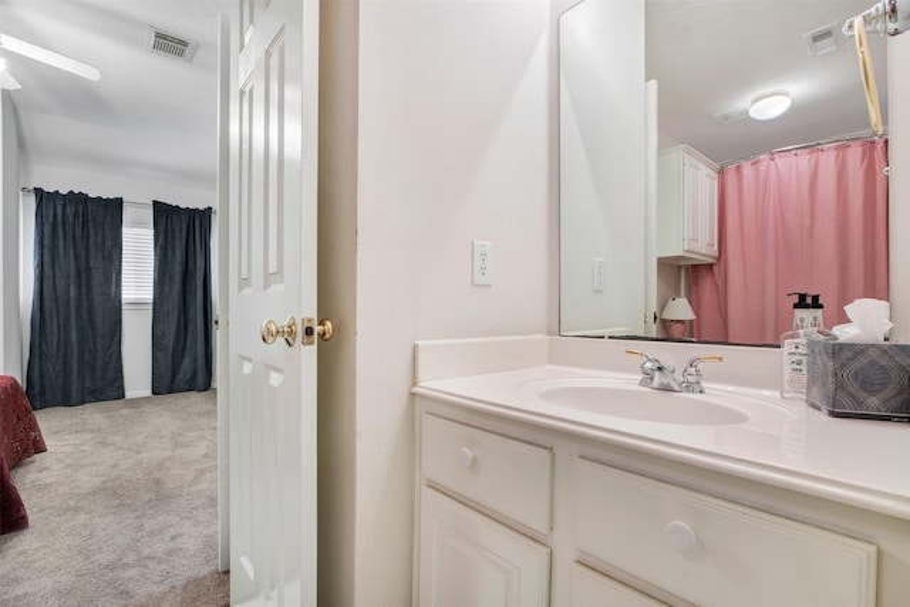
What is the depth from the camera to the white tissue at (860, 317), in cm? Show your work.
Edge pixels: (833, 327), (893, 327)
True size across the line of sight: about 10.6 cm
Size in pixels = 893 - 833 = 60 px
Focal length: about 420 px
Distance from the camera = focal length * true size / size in pixels = 420 * 10.6 / 60 = 74.2 cm
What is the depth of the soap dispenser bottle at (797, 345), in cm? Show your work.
Edge pixels: (809, 293), (791, 398)
True size across the line of sight: about 22.2 cm
Size in pixels = sqrt((809 - 791)^2 + (398 - 293)^2) = 107 px
Distance from the camera = focal length * true size / size in pixels = 420 * 22.2 / 107 = 87.1 cm
